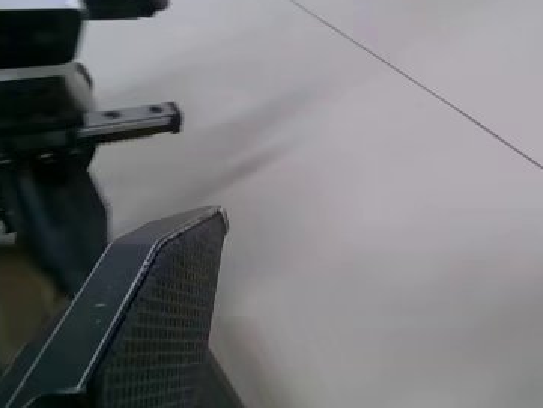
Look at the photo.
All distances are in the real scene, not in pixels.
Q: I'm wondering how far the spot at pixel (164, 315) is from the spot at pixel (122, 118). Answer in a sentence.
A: The spot at pixel (164, 315) lies at a distance from the spot at pixel (122, 118) of about 21.5 cm.
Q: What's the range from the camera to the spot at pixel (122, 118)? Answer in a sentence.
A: The spot at pixel (122, 118) has a depth from the camera of 27.7 cm.
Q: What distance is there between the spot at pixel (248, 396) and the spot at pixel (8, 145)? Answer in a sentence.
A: A straight line from the spot at pixel (248, 396) to the spot at pixel (8, 145) would be 14.5 cm long.
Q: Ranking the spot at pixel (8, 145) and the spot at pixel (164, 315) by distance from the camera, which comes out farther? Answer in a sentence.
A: Seen from the camera, of the spot at pixel (8, 145) and the spot at pixel (164, 315) the further one is the spot at pixel (8, 145).
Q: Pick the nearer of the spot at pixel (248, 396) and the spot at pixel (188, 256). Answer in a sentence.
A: Weighing the spot at pixel (248, 396) against the spot at pixel (188, 256) for camera distance, the nearer is the spot at pixel (188, 256).
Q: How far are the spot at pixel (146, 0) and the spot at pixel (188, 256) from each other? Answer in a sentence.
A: distance from the spot at pixel (146, 0) to the spot at pixel (188, 256) is roughly 25.5 cm
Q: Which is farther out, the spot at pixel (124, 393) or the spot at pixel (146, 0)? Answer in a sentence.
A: Given the spot at pixel (124, 393) and the spot at pixel (146, 0), the farther one from the lens is the spot at pixel (146, 0).
